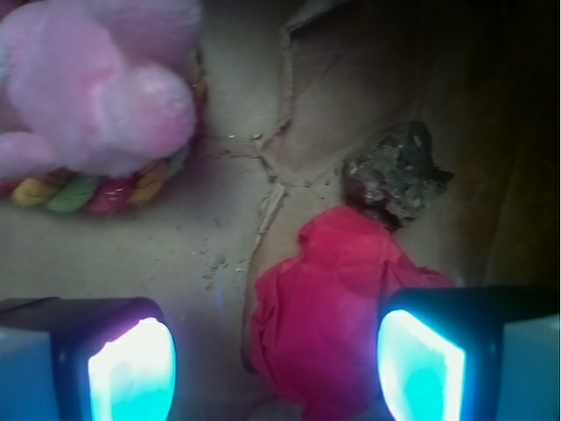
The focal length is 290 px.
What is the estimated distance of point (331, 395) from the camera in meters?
0.074

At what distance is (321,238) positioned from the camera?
3.39 inches

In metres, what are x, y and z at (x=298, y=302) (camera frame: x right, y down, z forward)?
(0.009, 0.023, 0.077)

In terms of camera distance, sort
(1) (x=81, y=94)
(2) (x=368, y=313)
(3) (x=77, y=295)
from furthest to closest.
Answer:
(3) (x=77, y=295) → (2) (x=368, y=313) → (1) (x=81, y=94)

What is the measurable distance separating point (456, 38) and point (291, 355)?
11.3 cm

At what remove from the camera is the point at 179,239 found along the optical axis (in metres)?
0.103

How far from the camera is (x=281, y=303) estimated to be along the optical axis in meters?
0.080

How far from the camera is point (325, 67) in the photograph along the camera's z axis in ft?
0.321

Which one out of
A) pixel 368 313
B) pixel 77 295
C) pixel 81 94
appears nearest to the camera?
pixel 81 94

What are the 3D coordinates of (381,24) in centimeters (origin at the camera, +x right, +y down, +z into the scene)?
(4.0, -6.6, 9.6)

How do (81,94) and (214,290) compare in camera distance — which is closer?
(81,94)

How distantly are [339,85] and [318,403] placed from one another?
0.100m

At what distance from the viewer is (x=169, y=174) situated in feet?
0.287

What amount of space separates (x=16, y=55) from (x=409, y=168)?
0.102 metres

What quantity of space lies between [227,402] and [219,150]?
0.092 metres

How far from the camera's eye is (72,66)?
50 millimetres

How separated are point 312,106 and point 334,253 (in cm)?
5.3

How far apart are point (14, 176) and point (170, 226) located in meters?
0.049

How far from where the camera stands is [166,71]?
4.5 centimetres

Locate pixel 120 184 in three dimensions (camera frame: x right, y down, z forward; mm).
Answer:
(-41, -8, 81)

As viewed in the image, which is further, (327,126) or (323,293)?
(327,126)

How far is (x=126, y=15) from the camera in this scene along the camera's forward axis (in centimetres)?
3.8
